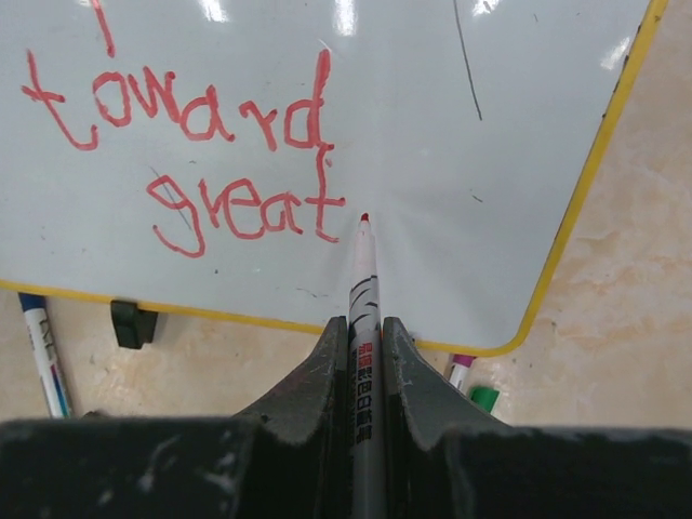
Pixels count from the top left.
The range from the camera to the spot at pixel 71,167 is 9 inches.
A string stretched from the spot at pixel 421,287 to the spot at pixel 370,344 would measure 5 inches.
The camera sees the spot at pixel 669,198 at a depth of 11 inches.
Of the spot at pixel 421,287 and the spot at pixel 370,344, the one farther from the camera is the spot at pixel 421,287.
